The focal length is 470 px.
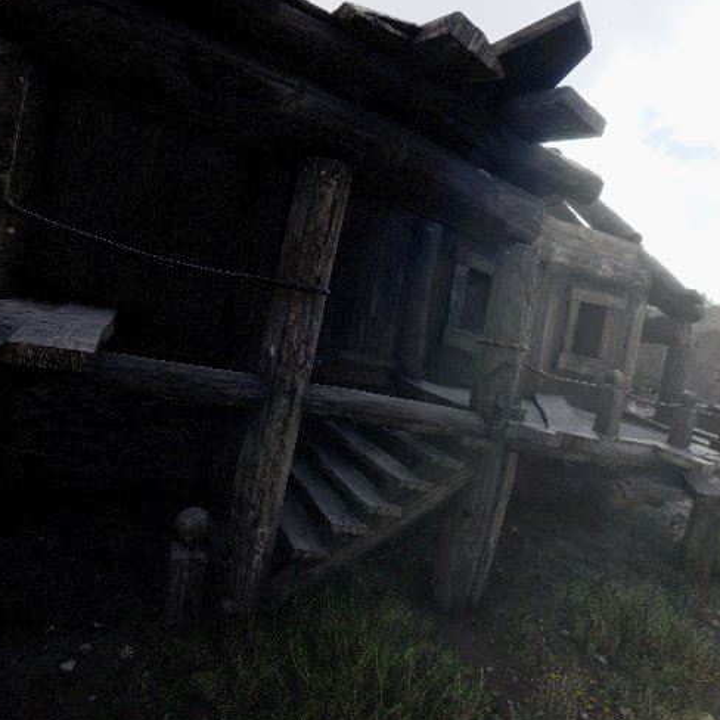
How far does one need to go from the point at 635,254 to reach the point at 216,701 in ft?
30.4

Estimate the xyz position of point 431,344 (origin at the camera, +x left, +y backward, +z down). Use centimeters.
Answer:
(-108, -719, -21)

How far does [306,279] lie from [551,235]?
18.2 feet

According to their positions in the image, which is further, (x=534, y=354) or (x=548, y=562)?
(x=534, y=354)

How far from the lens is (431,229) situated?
683cm

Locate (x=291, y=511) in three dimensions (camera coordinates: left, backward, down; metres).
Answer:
(0.72, -4.80, 1.59)

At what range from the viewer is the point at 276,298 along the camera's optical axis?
12.7 ft

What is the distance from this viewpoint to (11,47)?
2.98 meters

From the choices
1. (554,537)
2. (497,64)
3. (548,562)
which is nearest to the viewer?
(497,64)

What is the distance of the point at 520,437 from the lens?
459cm

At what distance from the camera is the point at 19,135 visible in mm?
4701

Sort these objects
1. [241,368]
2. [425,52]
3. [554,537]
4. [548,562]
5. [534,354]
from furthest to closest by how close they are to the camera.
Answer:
[534,354], [554,537], [548,562], [241,368], [425,52]

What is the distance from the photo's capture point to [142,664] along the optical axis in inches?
130

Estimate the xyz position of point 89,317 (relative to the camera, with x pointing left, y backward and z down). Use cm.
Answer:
(241, -421, -36)

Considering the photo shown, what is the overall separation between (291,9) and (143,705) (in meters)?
4.84

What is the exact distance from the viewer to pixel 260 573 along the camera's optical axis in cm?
391

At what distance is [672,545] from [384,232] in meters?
7.17

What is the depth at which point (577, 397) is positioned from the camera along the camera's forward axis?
8552 millimetres

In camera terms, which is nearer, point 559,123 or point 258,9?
point 258,9

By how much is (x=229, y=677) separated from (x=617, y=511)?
327 inches

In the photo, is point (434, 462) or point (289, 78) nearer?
point (289, 78)

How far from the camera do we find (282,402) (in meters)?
3.82

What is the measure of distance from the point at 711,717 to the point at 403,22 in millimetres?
5925
